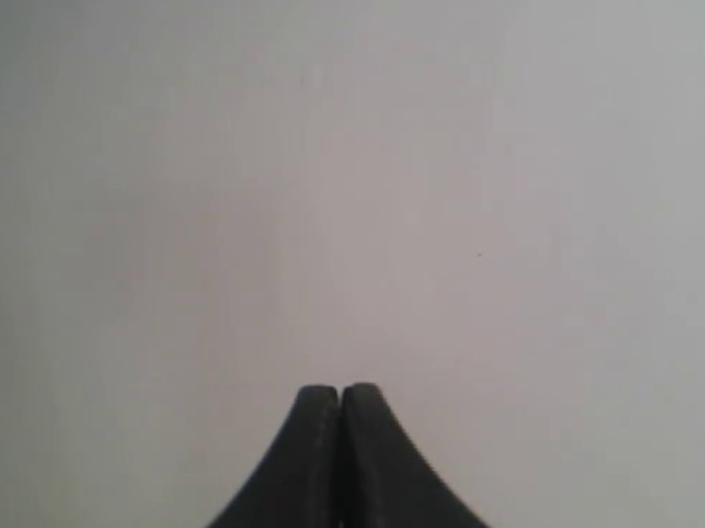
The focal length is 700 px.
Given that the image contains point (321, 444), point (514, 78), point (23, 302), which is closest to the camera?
point (321, 444)

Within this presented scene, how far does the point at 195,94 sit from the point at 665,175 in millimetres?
534

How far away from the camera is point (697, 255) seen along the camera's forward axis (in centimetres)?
70.7

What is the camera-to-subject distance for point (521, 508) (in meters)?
0.78

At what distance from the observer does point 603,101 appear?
2.363ft

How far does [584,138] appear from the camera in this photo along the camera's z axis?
2.390ft

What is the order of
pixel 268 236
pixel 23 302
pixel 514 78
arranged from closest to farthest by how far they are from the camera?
1. pixel 514 78
2. pixel 268 236
3. pixel 23 302

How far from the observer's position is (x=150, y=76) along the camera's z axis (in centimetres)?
86.2

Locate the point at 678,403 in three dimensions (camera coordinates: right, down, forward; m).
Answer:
(0.326, 0.139, 0.724)

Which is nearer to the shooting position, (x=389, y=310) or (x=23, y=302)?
(x=389, y=310)

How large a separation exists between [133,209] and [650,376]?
0.63 m

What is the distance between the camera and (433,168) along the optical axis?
2.546ft

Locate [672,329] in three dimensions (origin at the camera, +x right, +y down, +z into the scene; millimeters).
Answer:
(320, 65, 720)

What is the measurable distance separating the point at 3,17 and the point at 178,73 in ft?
0.86

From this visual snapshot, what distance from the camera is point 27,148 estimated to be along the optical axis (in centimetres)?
92.0

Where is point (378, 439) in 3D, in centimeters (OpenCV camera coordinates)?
(0.3, 2.4, 9.7)

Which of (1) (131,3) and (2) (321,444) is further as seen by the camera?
(1) (131,3)

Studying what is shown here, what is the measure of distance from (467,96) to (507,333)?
0.855ft

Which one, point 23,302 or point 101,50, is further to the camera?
point 23,302

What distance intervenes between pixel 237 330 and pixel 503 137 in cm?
38.9

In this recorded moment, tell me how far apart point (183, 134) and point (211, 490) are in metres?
0.45

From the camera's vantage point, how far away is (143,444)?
929 millimetres

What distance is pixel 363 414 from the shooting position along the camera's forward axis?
0.342ft
